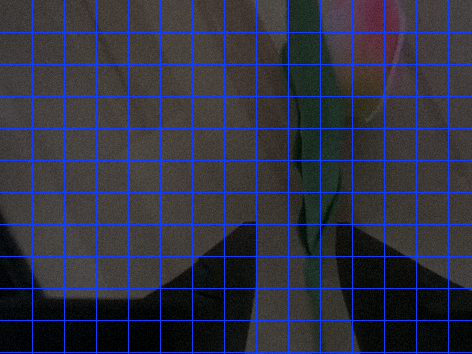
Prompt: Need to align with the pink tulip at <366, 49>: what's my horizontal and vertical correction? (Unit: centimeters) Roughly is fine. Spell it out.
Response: right: two centimetres; up: six centimetres

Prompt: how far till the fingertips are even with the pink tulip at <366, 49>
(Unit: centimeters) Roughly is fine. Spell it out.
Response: two centimetres

